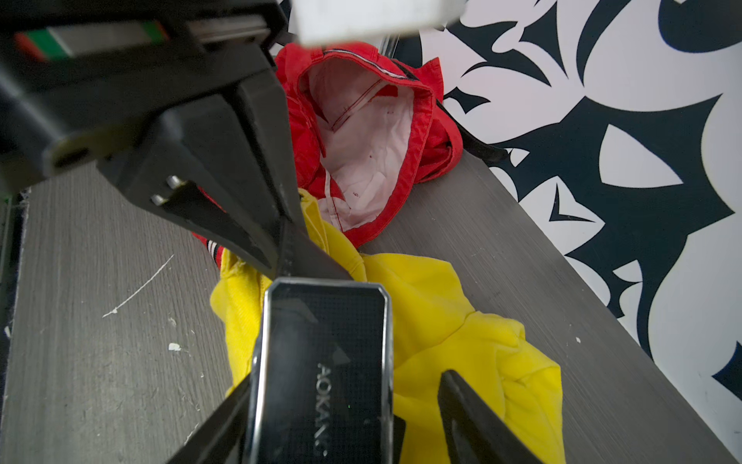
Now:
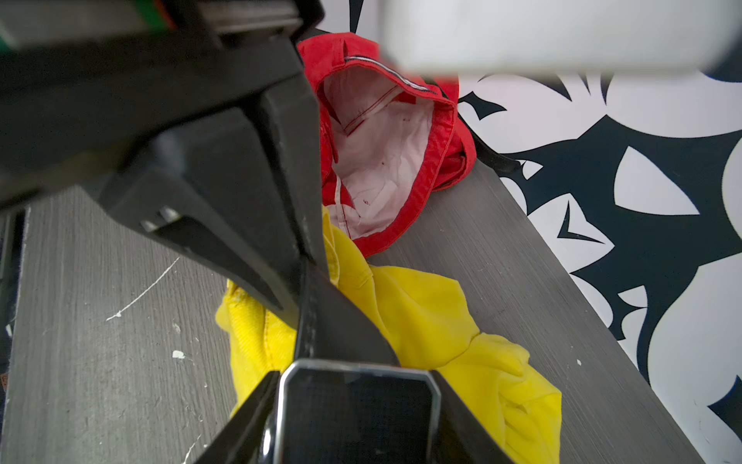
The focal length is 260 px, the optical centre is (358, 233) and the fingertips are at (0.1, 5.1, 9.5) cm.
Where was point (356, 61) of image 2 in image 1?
[334, 53]
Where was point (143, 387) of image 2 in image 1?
[140, 379]
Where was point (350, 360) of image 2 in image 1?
[318, 277]
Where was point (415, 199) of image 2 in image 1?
[401, 186]
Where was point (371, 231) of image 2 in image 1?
[362, 222]
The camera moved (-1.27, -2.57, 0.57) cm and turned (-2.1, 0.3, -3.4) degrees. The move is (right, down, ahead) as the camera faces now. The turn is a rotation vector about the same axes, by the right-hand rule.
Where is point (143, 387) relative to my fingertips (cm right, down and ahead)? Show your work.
Match in image 1: (140, 379)
Lens distortion: small
Corrected for the turn = (140, 379) rotated by (2.1, -0.3, 3.4) degrees = (134, 354)
Parallax in y = 354 − 387 = -33 px
Pixels from centre = 354 − 233 = 121 px
Depth = (focal length × move down − pixels from centre × move ahead) / parallax = (260 × (-2.57) − 121 × 0.57) / (-33) = (-668.2 − 68.97) / (-33) = -737.17 / (-33) = 22.3 cm
Right of the camera ≈ -18.4 cm
Down from the camera ≈ 12.3 cm
Offset = (right, down, depth) − fingertips = (-18.4, 12.3, 22.3) − (0.1, 5.1, 9.5) = (-18.5, 7.2, 12.8) cm
Between the fingers? no
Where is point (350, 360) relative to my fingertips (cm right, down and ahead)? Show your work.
Match in image 1: (318, 277)
Lens distortion: small
Corrected for the turn = (318, 277) rotated by (2.1, -0.3, 3.4) degrees = (315, 265)
Parallax in y = 265 − 360 = -95 px
Pixels from centre = 265 − 233 = 32 px
Depth = (focal length × move down − pixels from centre × move ahead) / parallax = (260 × (-2.57) − 32 × 0.57) / (-95) = (-668.2 − 18.24) / (-95) = -686.44 / (-95) = 7.2 cm
Right of the camera ≈ -0.2 cm
Down from the camera ≈ 3.3 cm
Offset = (right, down, depth) − fingertips = (-0.2, 3.3, 7.2) − (0.1, 5.1, 9.5) = (-0.3, -1.8, -2.3) cm
Between the fingers? no
